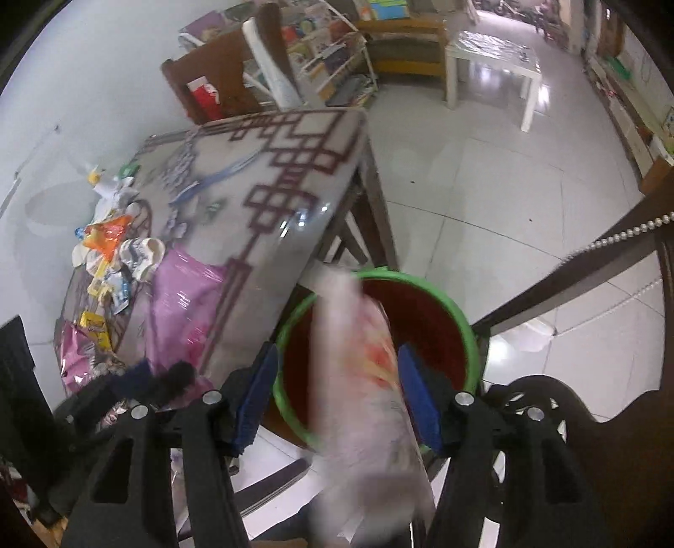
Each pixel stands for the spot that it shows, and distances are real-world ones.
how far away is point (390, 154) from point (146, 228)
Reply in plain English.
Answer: Somewhere around 119.3 centimetres.
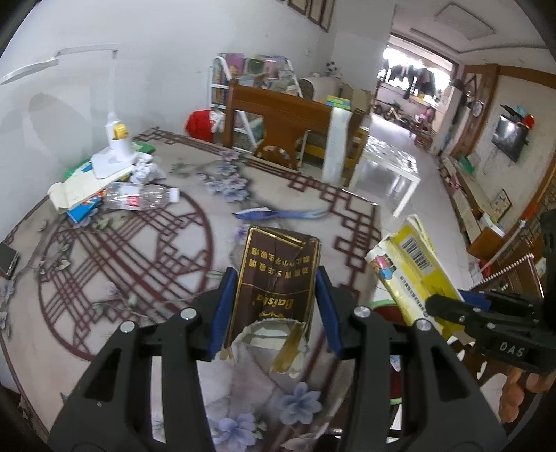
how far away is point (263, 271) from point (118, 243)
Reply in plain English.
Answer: Somewhere around 36.9 centimetres.
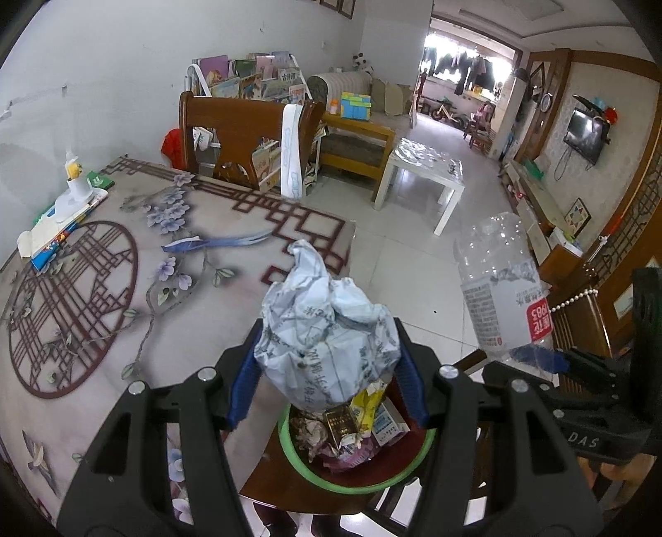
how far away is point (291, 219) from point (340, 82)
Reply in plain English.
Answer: Somewhere around 186.6 centimetres.
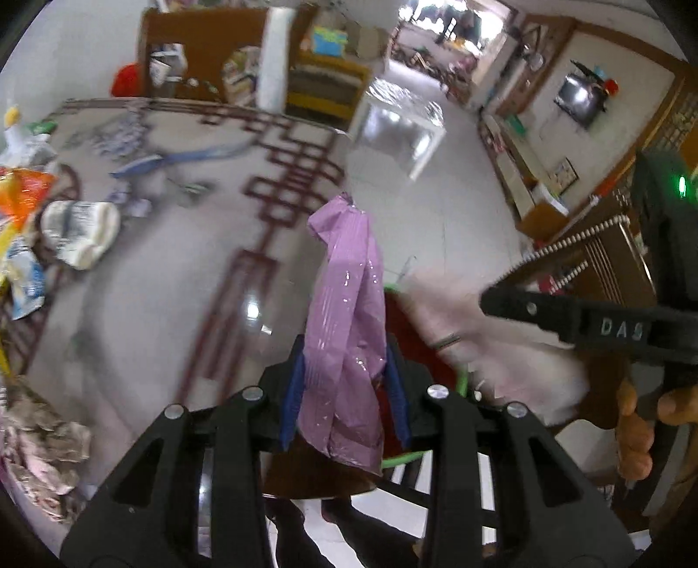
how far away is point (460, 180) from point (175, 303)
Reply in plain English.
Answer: Somewhere around 221.5 centimetres.
